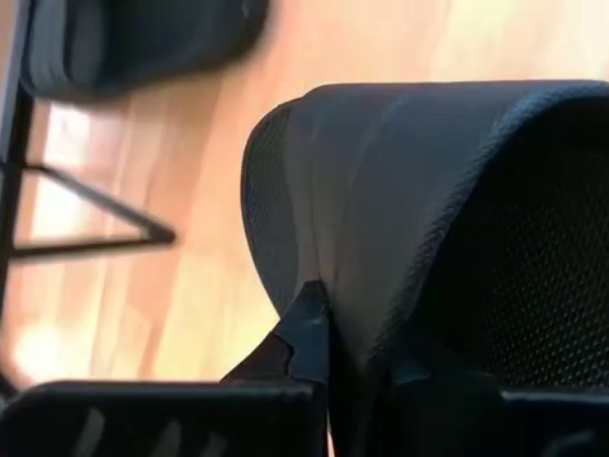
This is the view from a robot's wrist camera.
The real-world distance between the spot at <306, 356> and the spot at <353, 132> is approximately 6.0 cm.
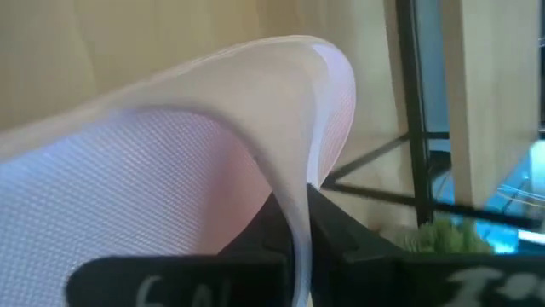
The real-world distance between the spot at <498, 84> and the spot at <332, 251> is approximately 24.3 cm.
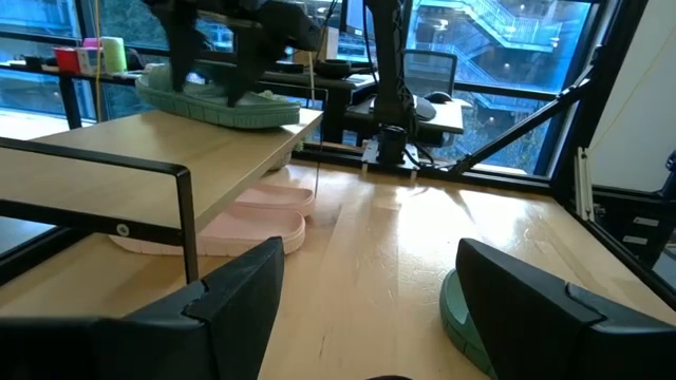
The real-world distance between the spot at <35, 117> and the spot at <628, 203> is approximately 413.4 cm.
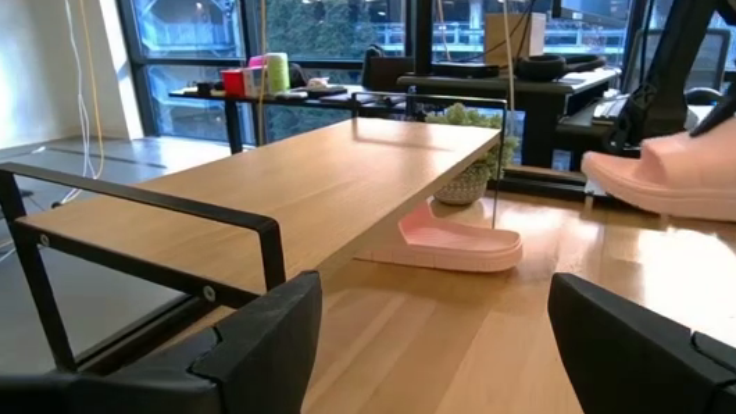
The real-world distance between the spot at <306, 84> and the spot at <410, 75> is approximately 175.1 cm.
